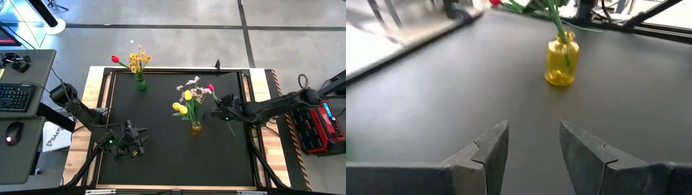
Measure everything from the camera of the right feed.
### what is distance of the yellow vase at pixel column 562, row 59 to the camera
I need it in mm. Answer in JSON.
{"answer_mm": 324}

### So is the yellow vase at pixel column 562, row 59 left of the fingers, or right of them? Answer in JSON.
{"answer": "right"}

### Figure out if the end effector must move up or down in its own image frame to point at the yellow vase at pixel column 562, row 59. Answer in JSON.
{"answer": "up"}

